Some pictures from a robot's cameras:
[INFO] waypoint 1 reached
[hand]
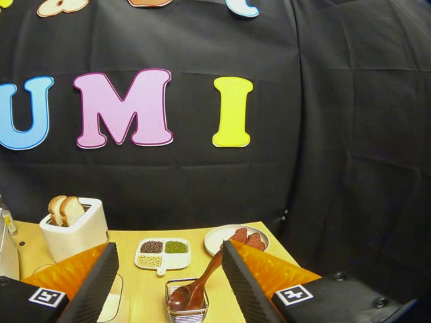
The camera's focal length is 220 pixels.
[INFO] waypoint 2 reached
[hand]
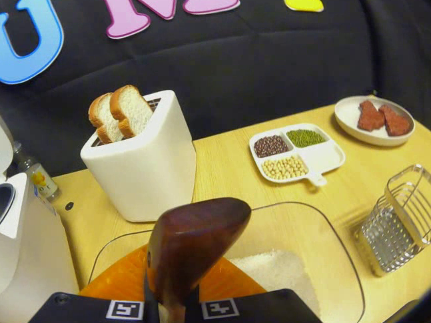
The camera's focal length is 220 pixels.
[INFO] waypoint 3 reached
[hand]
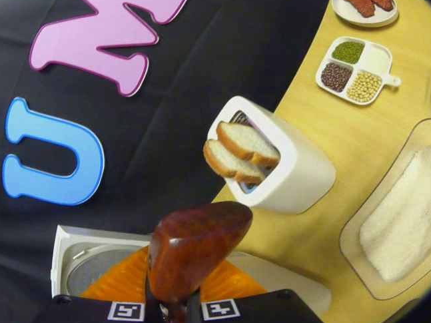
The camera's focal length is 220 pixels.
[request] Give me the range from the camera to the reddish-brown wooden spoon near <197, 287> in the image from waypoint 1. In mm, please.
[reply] 329 millimeters
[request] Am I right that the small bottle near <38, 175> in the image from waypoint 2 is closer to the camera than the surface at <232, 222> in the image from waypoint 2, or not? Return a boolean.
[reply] False
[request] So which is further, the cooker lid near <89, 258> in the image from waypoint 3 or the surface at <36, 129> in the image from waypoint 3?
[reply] The surface at <36, 129> in the image from waypoint 3
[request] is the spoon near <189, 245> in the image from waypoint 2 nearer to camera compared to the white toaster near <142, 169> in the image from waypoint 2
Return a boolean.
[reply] True
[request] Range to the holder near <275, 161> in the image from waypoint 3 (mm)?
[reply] 298 millimeters
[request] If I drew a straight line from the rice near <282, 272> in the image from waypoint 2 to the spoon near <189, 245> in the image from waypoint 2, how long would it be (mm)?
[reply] 192 millimeters
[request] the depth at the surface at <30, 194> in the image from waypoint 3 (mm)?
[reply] 422 millimeters
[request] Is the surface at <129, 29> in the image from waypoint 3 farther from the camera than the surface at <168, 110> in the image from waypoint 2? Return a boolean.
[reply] True
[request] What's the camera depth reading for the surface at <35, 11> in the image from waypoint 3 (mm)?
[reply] 232 millimeters
